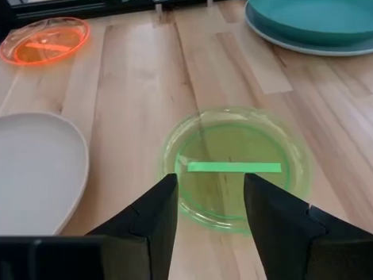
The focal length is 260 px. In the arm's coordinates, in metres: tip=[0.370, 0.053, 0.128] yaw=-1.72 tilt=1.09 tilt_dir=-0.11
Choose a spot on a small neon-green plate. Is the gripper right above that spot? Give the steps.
Small neon-green plate: at (232, 166)
Spot straight below the gripper: (215, 272)
Gap right in the picture ≈ 0.023 m
Gap up in the picture ≈ 0.103 m
Picture right, in the arm's axes = (cos(yaw), sin(yaw)) = (cos(-1.72), sin(-1.72)) = (-0.149, -0.989)
Picture up, in the arm's axes = (-sin(yaw), cos(yaw)) = (0.989, -0.149)
Move = gap right * picture right + gap up * picture up = 0.023 * (-0.149, -0.989) + 0.103 * (0.989, -0.149) = (0.098, -0.038) m
Target = tip + move = (0.370, 0.053) + (0.098, -0.038) = (0.468, 0.015) m
Length of the move = sqrt(0.098^2 + (-0.038)^2) = 0.105 m
Lined up (within 0.02 m)? 0.105 >= 0.02, so no
